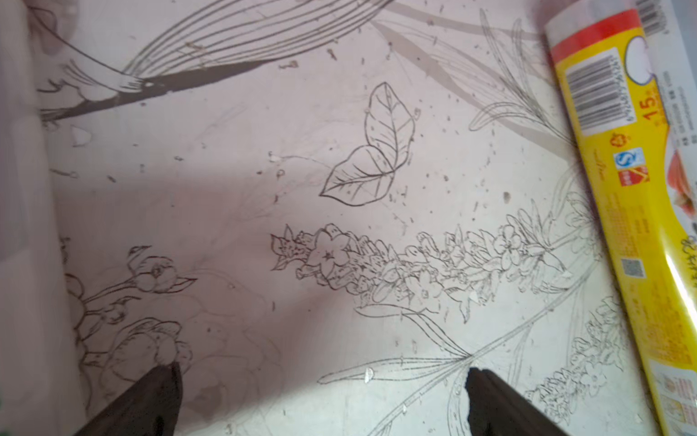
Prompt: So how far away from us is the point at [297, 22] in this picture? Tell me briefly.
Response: 137 millimetres, roughly.

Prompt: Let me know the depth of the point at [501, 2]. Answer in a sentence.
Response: It's about 189 millimetres away.

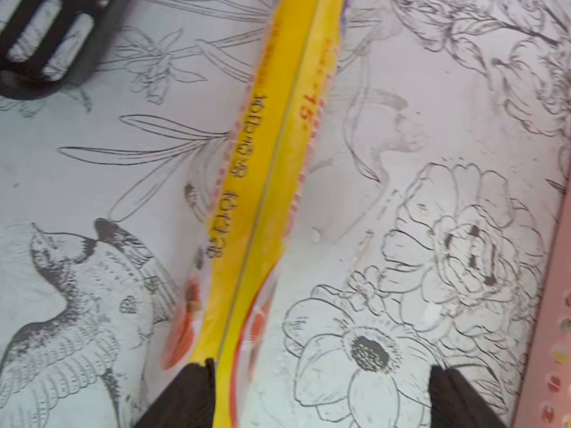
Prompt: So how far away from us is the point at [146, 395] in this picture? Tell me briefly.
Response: 192 millimetres, roughly.

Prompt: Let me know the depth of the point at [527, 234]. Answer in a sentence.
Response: It's about 231 millimetres away.

